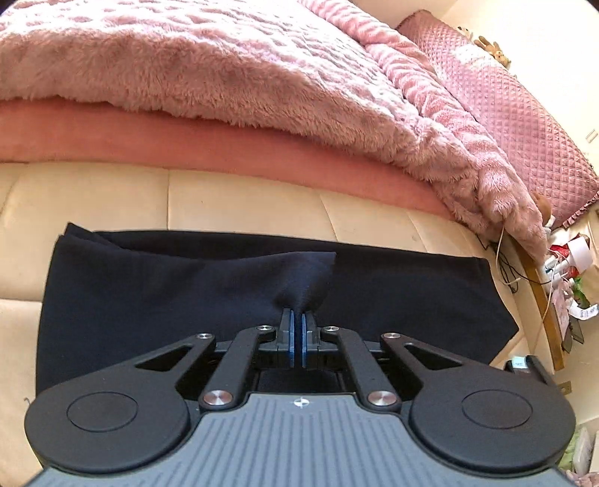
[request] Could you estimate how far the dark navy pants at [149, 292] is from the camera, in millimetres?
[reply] Estimated at 181 millimetres.
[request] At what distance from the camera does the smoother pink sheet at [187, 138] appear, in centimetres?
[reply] Estimated at 29.7 centimetres.
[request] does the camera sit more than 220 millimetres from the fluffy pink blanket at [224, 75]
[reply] Yes
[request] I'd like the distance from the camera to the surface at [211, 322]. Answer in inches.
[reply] The camera is 7.4 inches from the surface at [211, 322].
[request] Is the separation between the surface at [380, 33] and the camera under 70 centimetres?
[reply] No
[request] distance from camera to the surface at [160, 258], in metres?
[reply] 0.200 metres, roughly.
